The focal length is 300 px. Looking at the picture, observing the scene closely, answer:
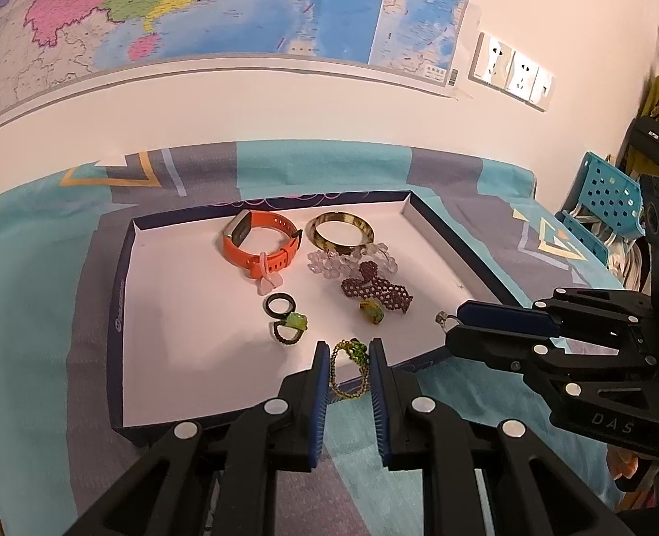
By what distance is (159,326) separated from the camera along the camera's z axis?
18.2 cm

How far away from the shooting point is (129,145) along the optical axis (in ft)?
0.92

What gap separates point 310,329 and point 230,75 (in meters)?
0.29

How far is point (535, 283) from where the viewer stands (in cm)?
28.7

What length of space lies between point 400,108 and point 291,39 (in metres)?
0.19

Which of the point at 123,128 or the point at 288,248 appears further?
the point at 123,128

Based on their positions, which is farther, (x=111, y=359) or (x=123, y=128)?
(x=123, y=128)

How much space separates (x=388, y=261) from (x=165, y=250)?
0.655ft

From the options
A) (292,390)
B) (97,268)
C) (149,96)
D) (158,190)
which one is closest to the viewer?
(292,390)

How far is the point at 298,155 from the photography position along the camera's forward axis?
1.180ft

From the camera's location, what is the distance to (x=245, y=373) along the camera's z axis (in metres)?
0.17

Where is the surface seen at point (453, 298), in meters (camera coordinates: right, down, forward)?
(0.111, 0.027, 0.251)

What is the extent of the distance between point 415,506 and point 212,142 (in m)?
0.40

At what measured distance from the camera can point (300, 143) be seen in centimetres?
35.9

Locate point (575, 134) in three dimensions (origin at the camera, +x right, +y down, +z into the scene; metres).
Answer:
(0.638, -0.358, 0.522)

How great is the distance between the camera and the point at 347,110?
14.06 inches

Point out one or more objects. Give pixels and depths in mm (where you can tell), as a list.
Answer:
- green-gold beaded chain (349, 365)
- shallow white tray (189, 377): 162 mm
- gold bangle (341, 234)
- green-yellow bead (373, 309): 213 mm
- green bead (287, 321): 199 mm
- blue perforated chair (605, 203)

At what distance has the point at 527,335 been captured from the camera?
0.12 metres
